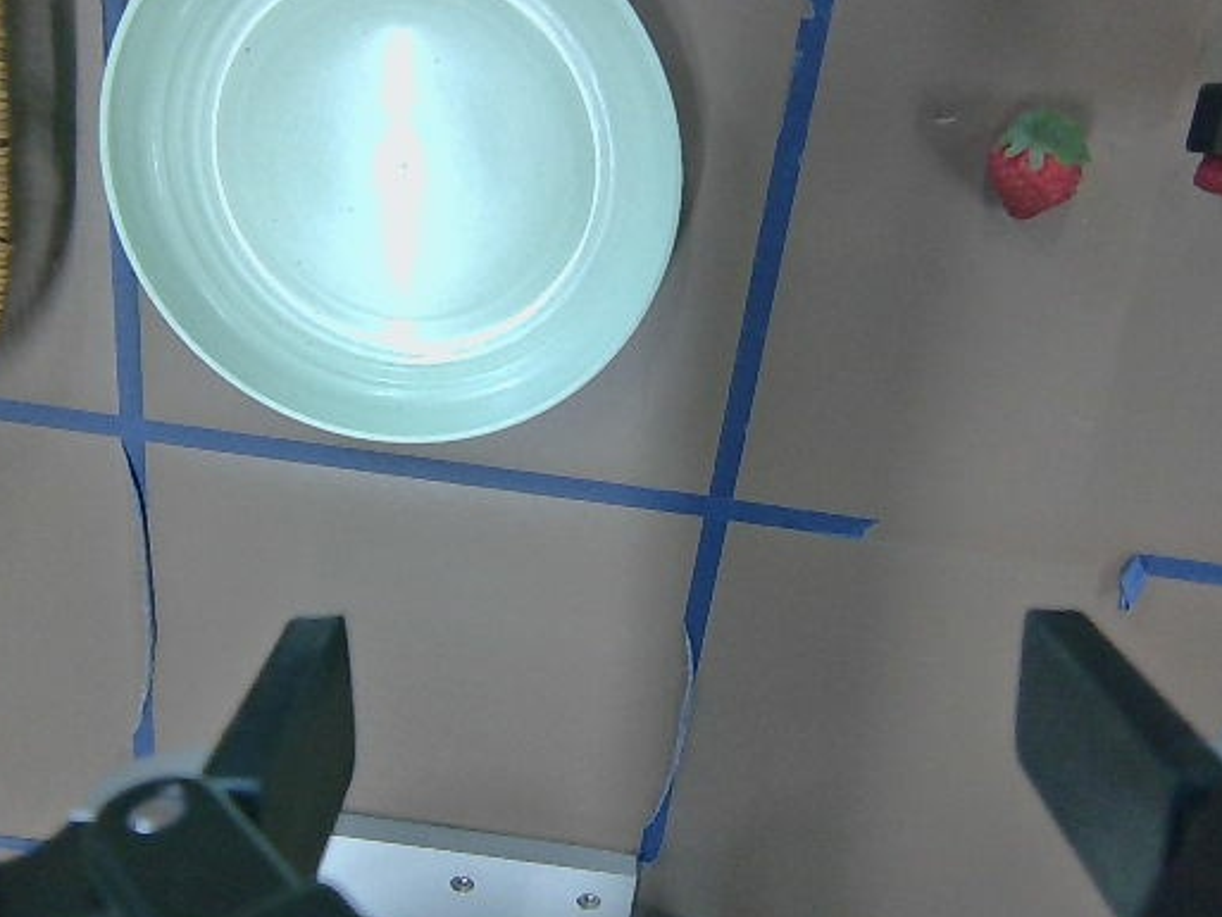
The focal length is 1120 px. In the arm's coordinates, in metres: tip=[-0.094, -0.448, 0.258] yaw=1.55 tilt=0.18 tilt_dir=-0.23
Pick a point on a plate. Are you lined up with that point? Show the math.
Plate: pixel (396, 175)
Spot straight below the gripper: (675, 225)
Gap right in the image ≈ -0.097 m
Gap up in the image ≈ 0.015 m
Image right, in the arm's axes = (cos(yaw), sin(yaw)) = (cos(1.55), sin(1.55)) = (0.021, 1.000)
Image up, in the arm's axes = (-sin(yaw), cos(yaw)) = (-1.000, 0.021)
Move = gap right × image right + gap up × image up = -0.097 × (0.021, 1.000) + 0.015 × (-1.000, 0.021) = (-0.017, -0.097) m
New position = tip + move = (-0.094, -0.448) + (-0.017, -0.097) = (-0.111, -0.545) m
Distance to move = √((-0.017)² + (-0.097)²) = 0.098 m
Lined up (within 0.02 m)? 0.098 ≥ 0.02, so no
